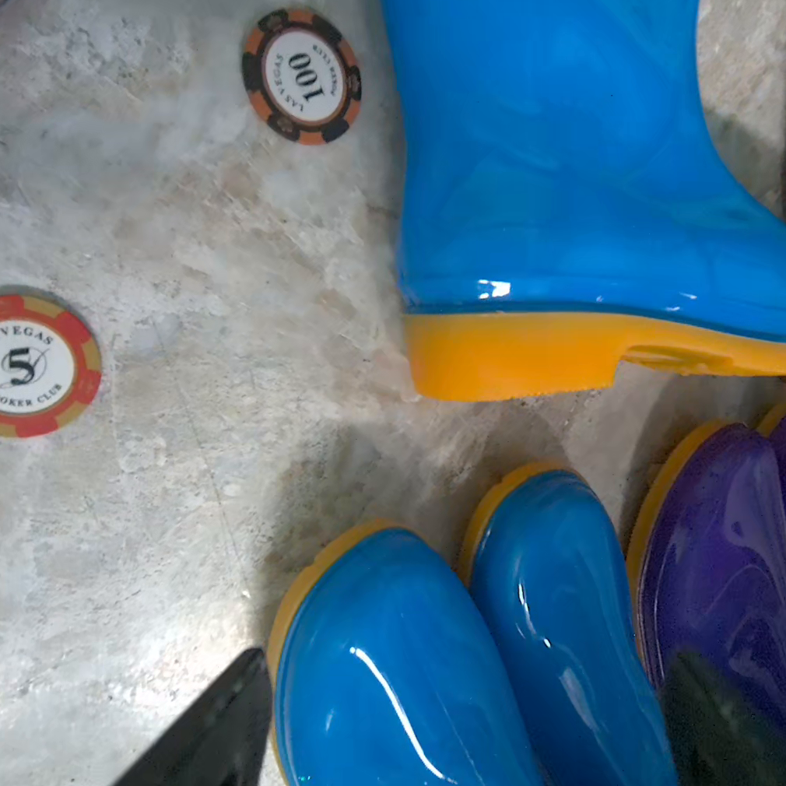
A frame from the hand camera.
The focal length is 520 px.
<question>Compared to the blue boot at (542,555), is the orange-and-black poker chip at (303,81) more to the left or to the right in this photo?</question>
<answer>left</answer>
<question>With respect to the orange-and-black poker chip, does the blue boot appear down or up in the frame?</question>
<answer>down</answer>
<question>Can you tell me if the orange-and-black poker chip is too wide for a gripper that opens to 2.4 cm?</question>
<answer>Yes</answer>
